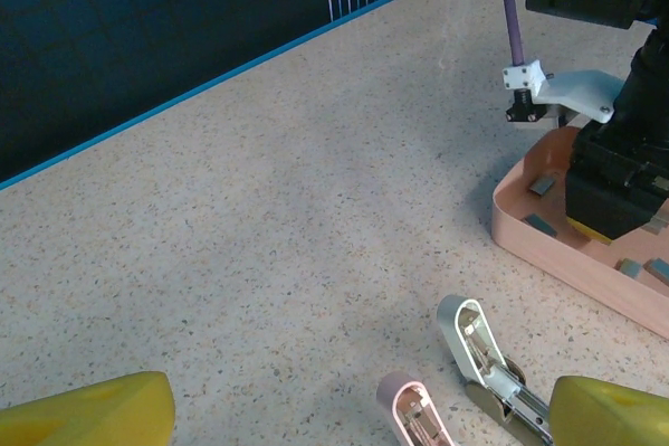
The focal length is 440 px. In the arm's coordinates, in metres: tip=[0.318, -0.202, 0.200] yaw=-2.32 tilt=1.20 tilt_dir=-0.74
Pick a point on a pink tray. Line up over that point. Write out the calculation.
Pink tray: pixel (582, 262)
Going straight down, the gripper lands: below the picture
Gap right in the picture ≈ 0.143 m
Gap up in the picture ≈ 0.146 m
Picture right, in the arm's axes = (cos(yaw), sin(yaw)) = (cos(-2.32), sin(-2.32)) = (-0.681, -0.732)
Picture up, in the arm's axes = (-sin(yaw), cos(yaw)) = (0.732, -0.681)
Move = gap right × picture right + gap up × picture up = 0.143 × (-0.681, -0.732) + 0.146 × (0.732, -0.681) = (0.009, -0.204) m
Goal = tip + move = (0.318, -0.202) + (0.009, -0.204) = (0.327, -0.406) m
Distance to move = √(0.009² + (-0.204)²) = 0.204 m
Lined up to begin with (within 0.02 m)? 0.204 ≥ 0.02, so no
